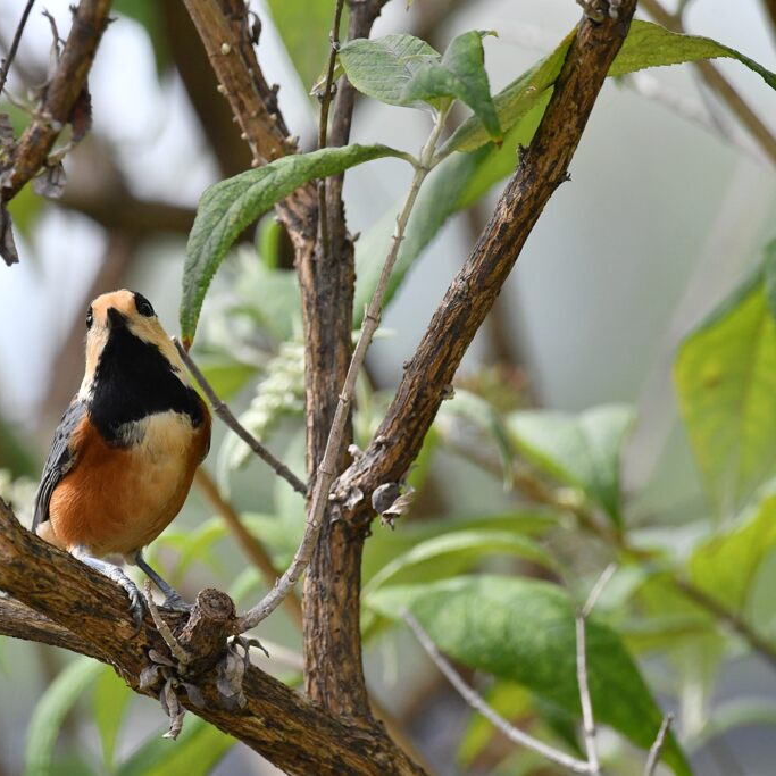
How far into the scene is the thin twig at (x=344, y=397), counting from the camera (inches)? 20.3 in, roughly.
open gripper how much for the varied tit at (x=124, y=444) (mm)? The varied tit at (x=124, y=444): about 50 mm.
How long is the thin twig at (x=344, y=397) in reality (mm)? close to 154 mm
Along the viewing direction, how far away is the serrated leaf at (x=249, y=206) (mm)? Depth: 501 mm.
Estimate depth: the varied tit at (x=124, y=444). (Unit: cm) Roughly 61.3 cm from the viewpoint.
